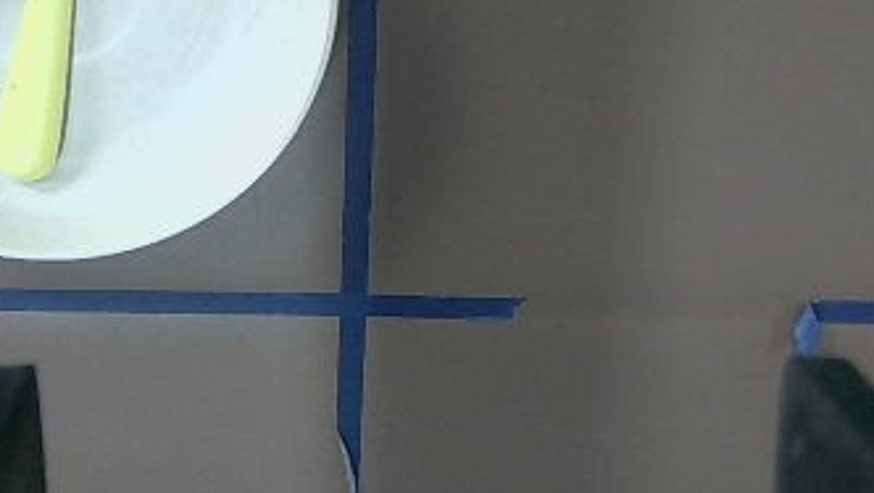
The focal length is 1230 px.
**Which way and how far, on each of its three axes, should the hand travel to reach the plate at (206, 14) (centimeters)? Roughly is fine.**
The plate at (206, 14) is 5 centimeters left, 1 centimeter up and 26 centimeters forward.

